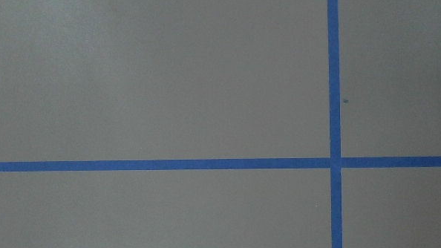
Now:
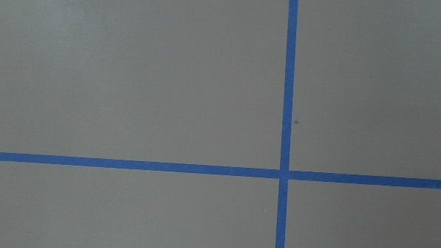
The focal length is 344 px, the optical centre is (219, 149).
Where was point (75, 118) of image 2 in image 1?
[89, 116]
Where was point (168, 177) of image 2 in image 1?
[202, 176]
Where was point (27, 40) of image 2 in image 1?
[26, 31]
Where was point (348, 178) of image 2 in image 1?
[410, 161]
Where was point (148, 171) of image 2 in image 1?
[178, 170]
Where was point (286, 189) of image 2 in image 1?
[339, 179]
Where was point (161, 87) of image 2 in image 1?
[186, 73]
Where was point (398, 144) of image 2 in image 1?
out of view
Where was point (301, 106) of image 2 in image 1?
[349, 82]
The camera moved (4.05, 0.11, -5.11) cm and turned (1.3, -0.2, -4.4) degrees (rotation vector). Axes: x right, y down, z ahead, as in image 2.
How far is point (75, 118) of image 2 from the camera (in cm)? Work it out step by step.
Match in image 1: (89, 116)
Lens distortion: small
With the camera's turn undone = (89, 116) rotated by (-1.3, 0.2, 4.4) degrees = (93, 114)
Shift in x = 93 - 75 = 18 px
Pixels from centre = 93 - 219 = -126 px
Depth = (focal length * move right - pixels from centre * move ahead) / shift = (344 * 4.05 - (-126) * (-5.11)) / 18 = (1393.2 - 643.86) / 18 = 749.34 / 18 = 41.6 cm
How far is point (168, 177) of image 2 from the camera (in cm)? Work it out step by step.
Match in image 1: (202, 176)
Lens distortion: small
With the camera's turn undone = (202, 176) rotated by (-1.3, 0.2, 4.4) degrees = (201, 183)
Shift in x = 201 - 168 = 33 px
Pixels from centre = 201 - 219 = -18 px
Depth = (focal length * move right - pixels from centre * move ahead) / shift = (344 * 4.05 - (-18) * (-5.11)) / 33 = (1393.2 - 91.98) / 33 = 1301.22 / 33 = 39.4 cm
